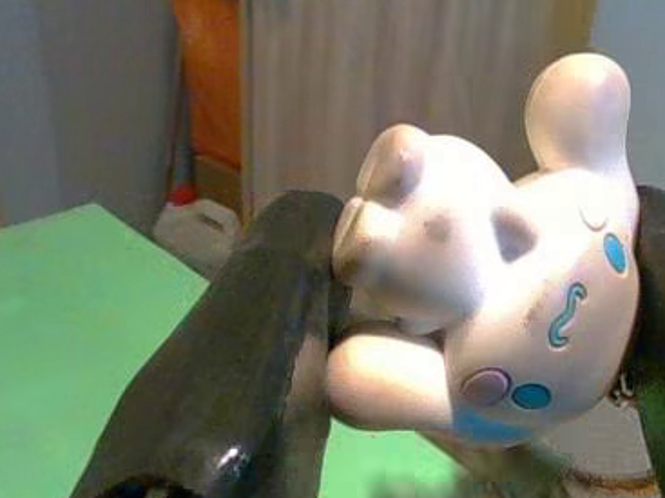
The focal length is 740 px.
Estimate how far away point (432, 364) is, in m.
0.084
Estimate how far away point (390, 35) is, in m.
0.859
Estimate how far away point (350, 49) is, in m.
0.893
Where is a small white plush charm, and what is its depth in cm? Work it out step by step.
Pixel: (506, 279)
Opposite edges: (336, 248), (631, 248)
Apparent size = 631 - 336 = 295 px
True size ≈ 3.3 cm
Distance from the camera = focal length · true size / apparent size = 740 · 3.3 / 295 = 8.3 cm
